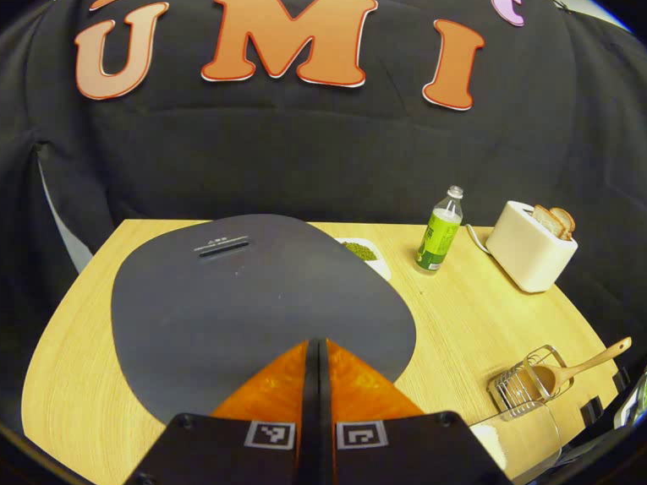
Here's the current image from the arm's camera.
Pixel (278, 433) is how far from the camera? Reply in plain English.
Approximately 6.6 cm.

Please tell me the depth of pixel (130, 325) as seen from the camera. Reply in plain English.
Around 16.0 cm.

pixel (192, 388) vs pixel (461, 294), which is further away
Reply in plain English.
Probably pixel (461, 294).

Order pixel (295, 37) and pixel (467, 91) by distance to the camera: which is closest? Reply in plain English.
Going with pixel (295, 37).

how far is it pixel (295, 37) to pixel (130, 325)
Reply in plain English.
Around 63.1 cm.

What is the true 3D distance from pixel (278, 433) to pixel (461, 294)? Reply in plain English.
Around 51.6 cm, point to point.

